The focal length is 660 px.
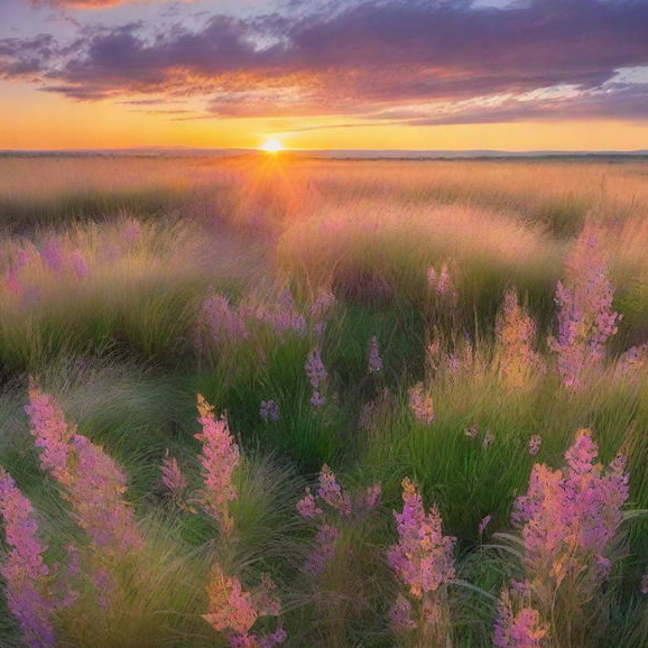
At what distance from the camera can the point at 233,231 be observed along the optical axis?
388 inches

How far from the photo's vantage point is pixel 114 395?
3.21 meters

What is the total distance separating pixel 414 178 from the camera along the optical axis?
18.2 metres

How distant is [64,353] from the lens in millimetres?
3874

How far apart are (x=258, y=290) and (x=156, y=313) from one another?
83 centimetres

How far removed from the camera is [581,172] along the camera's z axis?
24.3 meters

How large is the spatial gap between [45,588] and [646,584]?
1.45 meters

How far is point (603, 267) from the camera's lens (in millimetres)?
2772

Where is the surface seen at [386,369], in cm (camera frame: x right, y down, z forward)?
(36, 26, 382)

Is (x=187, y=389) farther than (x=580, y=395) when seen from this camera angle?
Yes

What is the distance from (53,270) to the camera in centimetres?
486

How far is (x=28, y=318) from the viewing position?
153 inches

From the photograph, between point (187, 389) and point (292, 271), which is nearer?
point (187, 389)

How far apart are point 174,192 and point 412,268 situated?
976 cm

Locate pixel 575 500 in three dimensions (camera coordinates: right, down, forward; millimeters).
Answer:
(519, 364, 1338)

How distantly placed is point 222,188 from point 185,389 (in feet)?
39.7

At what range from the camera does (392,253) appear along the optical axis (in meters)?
5.71

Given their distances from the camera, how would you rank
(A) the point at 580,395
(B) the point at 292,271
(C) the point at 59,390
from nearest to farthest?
(A) the point at 580,395, (C) the point at 59,390, (B) the point at 292,271

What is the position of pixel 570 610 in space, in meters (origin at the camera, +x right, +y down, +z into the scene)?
(0.59, 0.69, 1.57)

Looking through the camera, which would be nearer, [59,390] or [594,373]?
[594,373]

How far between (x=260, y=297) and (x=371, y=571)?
2707 mm

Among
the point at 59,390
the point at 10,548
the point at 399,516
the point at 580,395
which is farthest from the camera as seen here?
the point at 59,390

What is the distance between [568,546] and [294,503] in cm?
129
